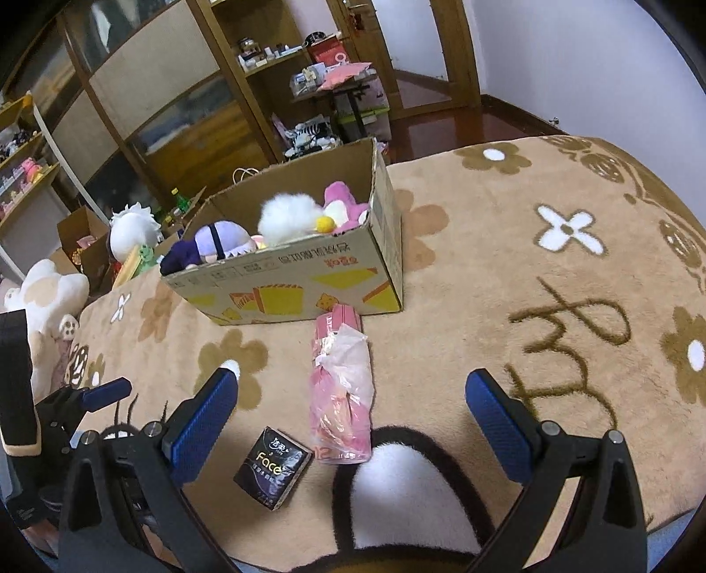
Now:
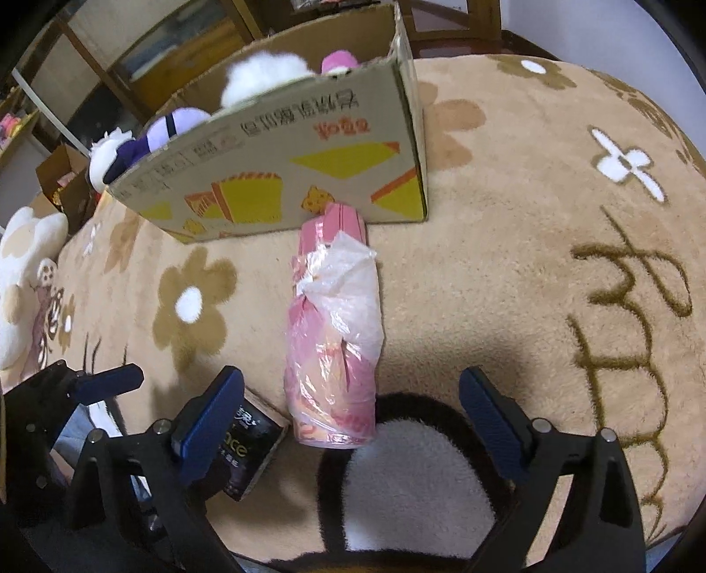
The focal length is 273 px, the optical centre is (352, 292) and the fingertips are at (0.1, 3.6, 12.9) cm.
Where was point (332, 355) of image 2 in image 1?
[341, 401]
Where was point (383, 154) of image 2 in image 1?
[367, 275]
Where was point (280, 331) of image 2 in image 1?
[304, 390]
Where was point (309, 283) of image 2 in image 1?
[324, 357]
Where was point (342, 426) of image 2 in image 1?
[349, 446]
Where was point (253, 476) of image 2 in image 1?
[285, 489]
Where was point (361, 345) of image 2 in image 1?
[359, 395]
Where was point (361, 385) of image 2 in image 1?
[360, 420]
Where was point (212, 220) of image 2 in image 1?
[249, 311]
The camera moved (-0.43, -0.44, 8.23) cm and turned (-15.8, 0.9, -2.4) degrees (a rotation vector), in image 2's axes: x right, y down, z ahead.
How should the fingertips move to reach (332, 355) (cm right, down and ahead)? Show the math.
Same point in image 1: (341, 401)
Lens distortion: too large to triangulate
Depth ≈ 12.9 cm
Right of the camera = (x - centre x) × depth / focal length = (332 - 352) × 12.9 / 273 = -0.9 cm
Down from the camera = (y - centre y) × depth / focal length = (355 - 292) × 12.9 / 273 = 3.0 cm
From the fingertips = (right, down, depth) - fingertips = (-0.9, 3.0, 12.9) - (0.1, 3.6, 12.9) = (-1.0, -0.6, 0.0) cm
If I closed now, would that point be between the fingertips? yes
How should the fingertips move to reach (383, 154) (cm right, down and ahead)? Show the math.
Same point in image 1: (367, 275)
Lens distortion: too large to triangulate
Depth ≈ 11.8 cm
Right of the camera ≈ 1.5 cm
Down from the camera ≈ -6.6 cm
From the fingertips = (right, down, depth) - fingertips = (1.5, -6.6, 11.8) - (0.1, 3.6, 12.9) = (1.4, -10.2, -1.1) cm
If I closed now, would that point be between the fingertips? no
